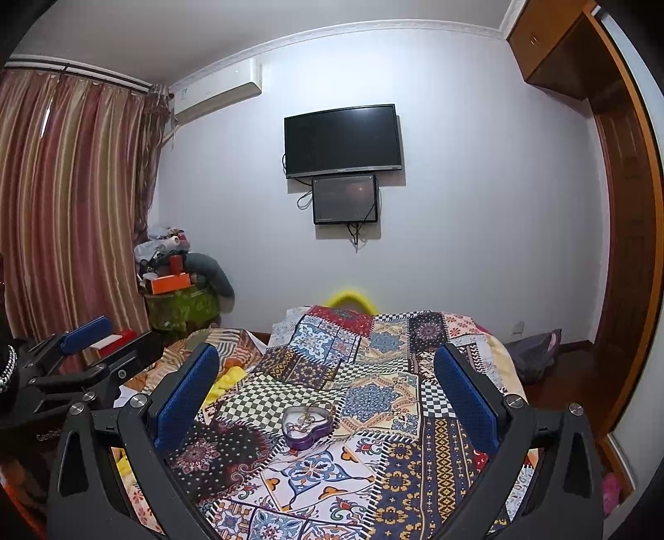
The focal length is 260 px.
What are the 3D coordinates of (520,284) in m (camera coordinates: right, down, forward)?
(1.315, 0.064, 1.345)

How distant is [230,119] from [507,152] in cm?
202.5

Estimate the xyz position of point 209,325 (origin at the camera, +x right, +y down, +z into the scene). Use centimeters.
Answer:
(-87.7, 38.6, 181.3)

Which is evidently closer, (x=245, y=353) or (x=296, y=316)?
(x=296, y=316)

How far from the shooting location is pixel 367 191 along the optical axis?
1.451 meters

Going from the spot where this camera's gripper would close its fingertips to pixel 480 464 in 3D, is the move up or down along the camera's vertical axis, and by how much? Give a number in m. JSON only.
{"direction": "down", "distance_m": 0.261}

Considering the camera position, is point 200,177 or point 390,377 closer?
point 390,377

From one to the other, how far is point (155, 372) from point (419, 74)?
2.230m

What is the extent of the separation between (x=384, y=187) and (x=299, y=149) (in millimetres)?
593

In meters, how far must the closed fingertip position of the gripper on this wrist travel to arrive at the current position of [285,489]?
0.295

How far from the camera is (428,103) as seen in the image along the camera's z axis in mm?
1284

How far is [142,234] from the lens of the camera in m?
1.812

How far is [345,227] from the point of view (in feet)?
5.244

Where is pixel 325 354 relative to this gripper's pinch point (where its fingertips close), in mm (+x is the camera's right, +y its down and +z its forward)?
(4, 211, 640)

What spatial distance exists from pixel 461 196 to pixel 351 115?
84.6 cm

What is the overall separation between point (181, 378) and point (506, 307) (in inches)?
72.91

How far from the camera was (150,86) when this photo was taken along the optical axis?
148.0 cm

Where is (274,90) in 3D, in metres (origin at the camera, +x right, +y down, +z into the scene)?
(-0.365, -1.366, 1.520)

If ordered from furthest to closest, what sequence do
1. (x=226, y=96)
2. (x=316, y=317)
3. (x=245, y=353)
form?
1. (x=226, y=96)
2. (x=245, y=353)
3. (x=316, y=317)

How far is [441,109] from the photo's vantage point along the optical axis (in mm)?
1270

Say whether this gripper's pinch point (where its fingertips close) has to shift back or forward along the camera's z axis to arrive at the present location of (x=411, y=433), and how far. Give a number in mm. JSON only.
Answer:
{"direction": "forward", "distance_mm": 249}

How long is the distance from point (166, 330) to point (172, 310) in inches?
8.63

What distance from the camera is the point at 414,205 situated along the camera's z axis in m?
1.458

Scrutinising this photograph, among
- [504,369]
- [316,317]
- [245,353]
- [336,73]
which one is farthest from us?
[336,73]

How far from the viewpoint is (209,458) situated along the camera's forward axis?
0.343 m

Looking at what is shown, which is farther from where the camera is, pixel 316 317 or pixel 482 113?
pixel 482 113

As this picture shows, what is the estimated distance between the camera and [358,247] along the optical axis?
1.601m
